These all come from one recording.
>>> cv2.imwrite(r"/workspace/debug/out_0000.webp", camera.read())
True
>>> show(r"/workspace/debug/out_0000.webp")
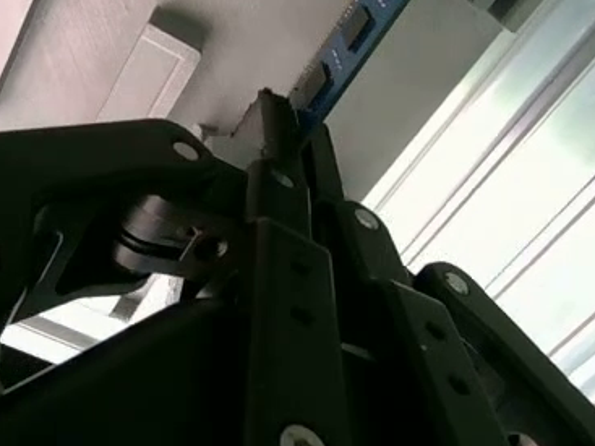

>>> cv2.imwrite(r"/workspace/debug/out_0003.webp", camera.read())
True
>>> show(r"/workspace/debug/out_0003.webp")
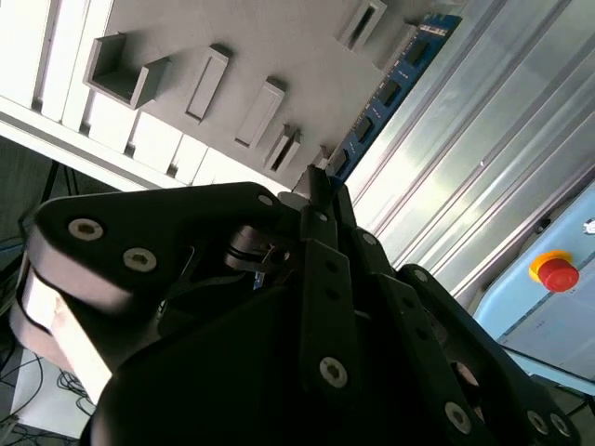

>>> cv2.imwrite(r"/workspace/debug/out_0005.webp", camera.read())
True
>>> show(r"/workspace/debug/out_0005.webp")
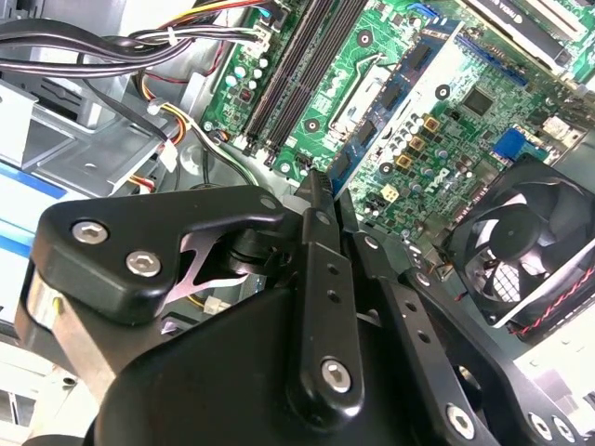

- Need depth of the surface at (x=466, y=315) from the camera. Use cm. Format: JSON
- {"value_cm": 11}
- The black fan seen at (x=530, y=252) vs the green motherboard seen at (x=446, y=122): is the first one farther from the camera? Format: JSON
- {"value": false}
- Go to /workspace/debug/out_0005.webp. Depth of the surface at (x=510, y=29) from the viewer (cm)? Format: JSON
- {"value_cm": 20}
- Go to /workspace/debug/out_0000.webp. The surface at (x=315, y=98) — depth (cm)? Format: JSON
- {"value_cm": 16}
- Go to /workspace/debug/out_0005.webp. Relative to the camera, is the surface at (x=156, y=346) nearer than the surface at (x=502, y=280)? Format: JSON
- {"value": true}
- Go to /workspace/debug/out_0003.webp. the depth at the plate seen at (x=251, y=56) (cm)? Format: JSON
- {"value_cm": 27}
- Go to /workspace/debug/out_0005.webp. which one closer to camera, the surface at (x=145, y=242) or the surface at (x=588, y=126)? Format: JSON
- {"value": "surface at (x=145, y=242)"}
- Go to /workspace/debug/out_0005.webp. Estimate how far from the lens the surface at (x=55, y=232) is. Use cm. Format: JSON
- {"value_cm": 7}
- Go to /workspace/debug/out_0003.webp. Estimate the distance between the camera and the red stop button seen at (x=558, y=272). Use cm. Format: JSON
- {"value_cm": 31}
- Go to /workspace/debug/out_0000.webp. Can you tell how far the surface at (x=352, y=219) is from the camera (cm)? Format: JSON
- {"value_cm": 13}
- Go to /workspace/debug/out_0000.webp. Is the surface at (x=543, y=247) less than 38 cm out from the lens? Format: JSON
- {"value": true}
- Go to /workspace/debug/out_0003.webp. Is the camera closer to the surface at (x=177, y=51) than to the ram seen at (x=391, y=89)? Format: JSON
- {"value": false}
